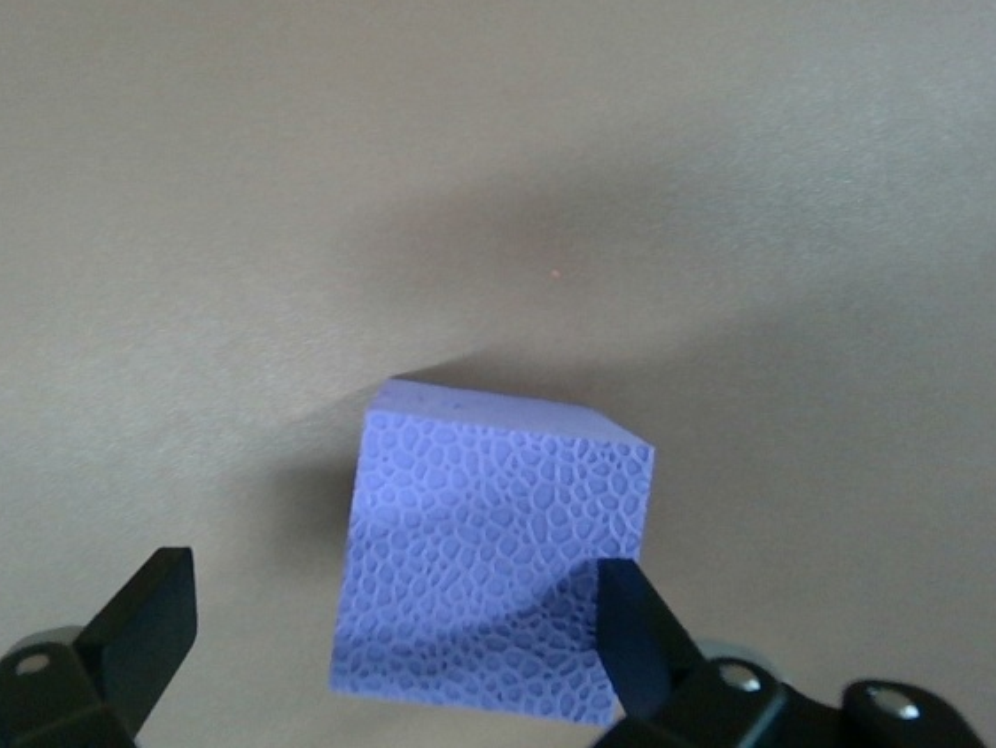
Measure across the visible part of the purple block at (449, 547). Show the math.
Actual span ≈ 5.1 cm
Opposite edges: (350, 533), (594, 568)
Apparent span = √((594 − 350)² + (568 − 533)²) = 246 px
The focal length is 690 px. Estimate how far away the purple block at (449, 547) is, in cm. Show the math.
Distance from the camera = focal length × actual span ÷ apparent span = 690 × 5.1 ÷ 246 = 14.3 cm
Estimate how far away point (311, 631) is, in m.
0.203
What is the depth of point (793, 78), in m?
0.196
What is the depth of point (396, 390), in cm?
17.8
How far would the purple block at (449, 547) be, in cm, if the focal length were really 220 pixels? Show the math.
Distance from the camera = focal length × actual span ÷ apparent span = 220 × 5.1 ÷ 246 = 4.6 cm
